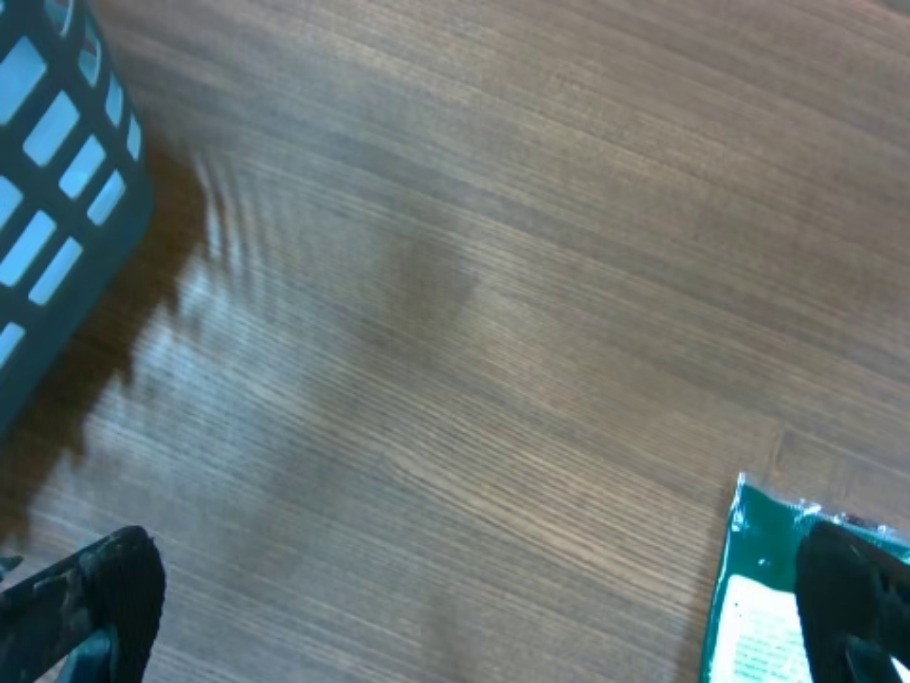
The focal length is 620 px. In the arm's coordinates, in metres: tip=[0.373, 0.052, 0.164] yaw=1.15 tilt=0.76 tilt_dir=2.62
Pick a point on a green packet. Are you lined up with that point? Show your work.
Green packet: at (753, 634)
Going straight down, the gripper lands at: (438, 545)
Error right in the image ≈ 0.134 m
Error up in the image ≈ -0.035 m
Image right, in the arm's axes = (cos(yaw), sin(yaw)) = (cos(1.15), sin(1.15)) = (0.408, 0.913)
Image up, in the arm's axes = (-sin(yaw), cos(yaw)) = (-0.913, 0.408)
Move = error right × image right + error up × image up = 0.134 × (0.408, 0.913) + (-0.035) × (-0.913, 0.408) = (0.087, 0.108) m
New position = tip + move = (0.373, 0.052) + (0.087, 0.108) = (0.460, 0.160) m
Length of the move = √(0.087² + 0.108²) = 0.139 m
Lined up (within 0.02 m)? 0.139 ≥ 0.02, so no
